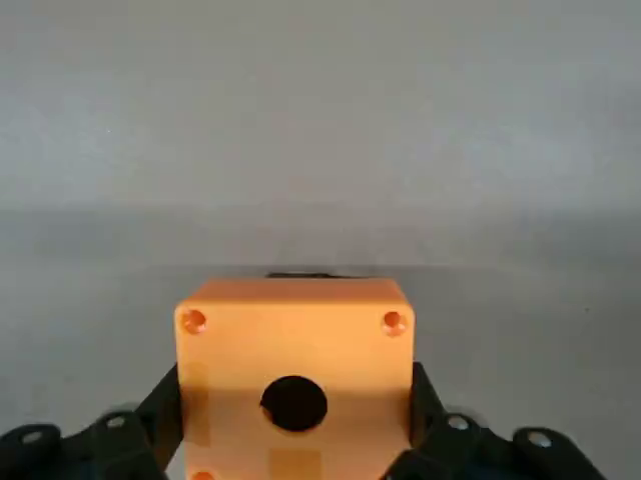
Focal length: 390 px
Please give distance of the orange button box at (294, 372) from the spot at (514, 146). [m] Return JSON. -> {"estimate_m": 0.180}
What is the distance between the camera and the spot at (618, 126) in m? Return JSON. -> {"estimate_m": 0.218}
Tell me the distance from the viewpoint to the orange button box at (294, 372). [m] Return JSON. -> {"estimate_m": 0.124}
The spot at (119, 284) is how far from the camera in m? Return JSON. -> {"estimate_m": 0.230}
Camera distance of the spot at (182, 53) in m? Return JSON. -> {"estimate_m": 0.212}
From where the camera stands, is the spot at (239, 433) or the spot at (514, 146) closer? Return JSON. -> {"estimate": "spot at (239, 433)"}
